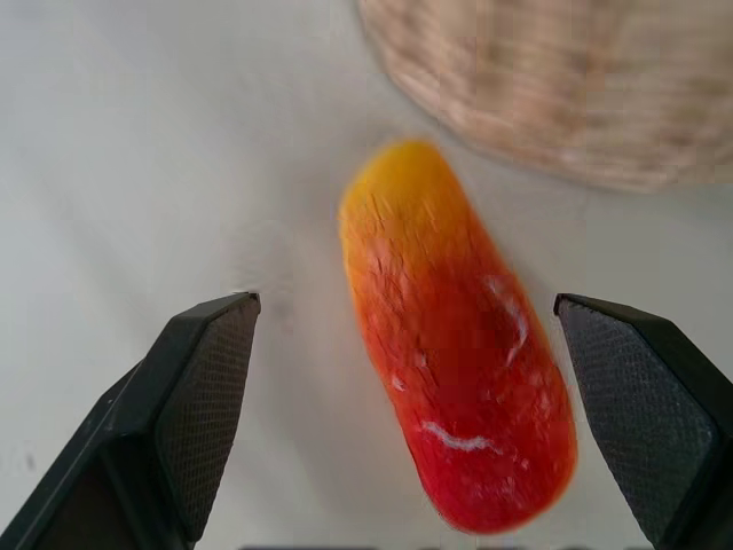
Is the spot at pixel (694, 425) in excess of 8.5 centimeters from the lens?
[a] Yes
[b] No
b
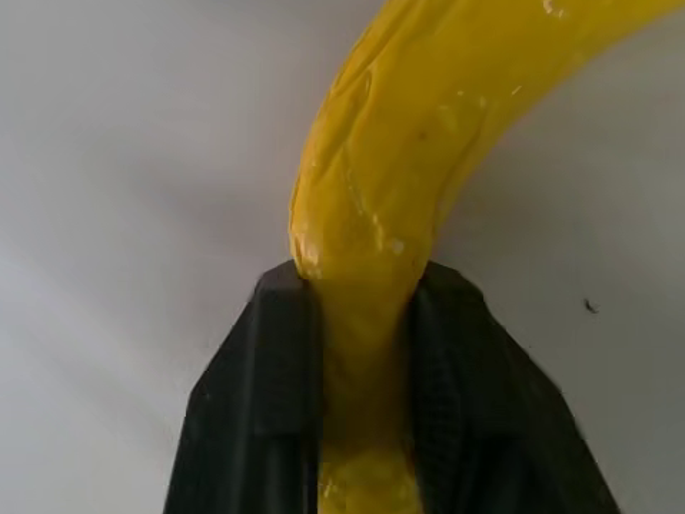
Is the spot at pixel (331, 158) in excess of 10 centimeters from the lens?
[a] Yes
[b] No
b
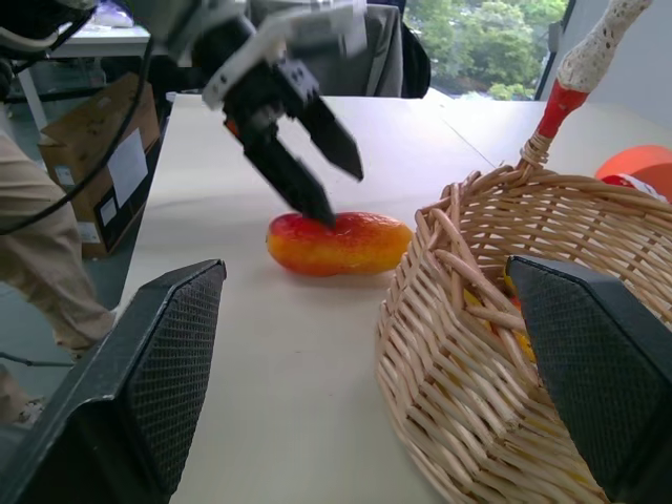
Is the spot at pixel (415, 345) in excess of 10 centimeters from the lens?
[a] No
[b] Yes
b
